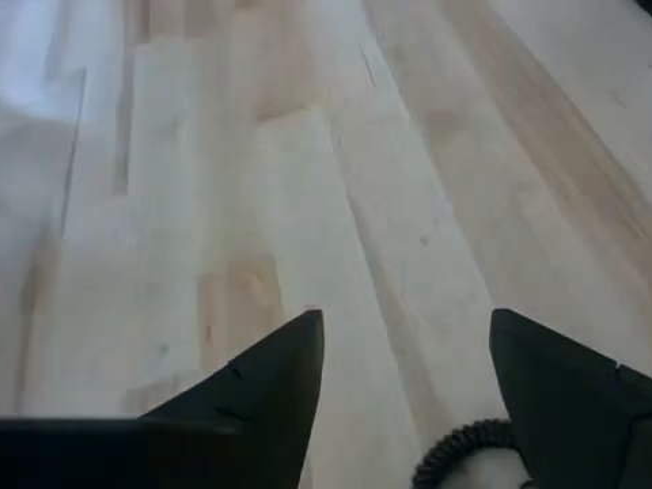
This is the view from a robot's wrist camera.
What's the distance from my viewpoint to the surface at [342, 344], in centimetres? The surface at [342, 344] sits about 18.9 centimetres away.
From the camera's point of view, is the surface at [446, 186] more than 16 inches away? Nope.
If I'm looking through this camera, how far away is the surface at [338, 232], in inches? Its depth is about 8.6 inches.
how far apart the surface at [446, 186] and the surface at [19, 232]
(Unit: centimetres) Around 26.8 centimetres.
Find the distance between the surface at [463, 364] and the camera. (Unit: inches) The depth is 6.6 inches.
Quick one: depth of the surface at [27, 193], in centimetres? The depth is 31.5 centimetres.
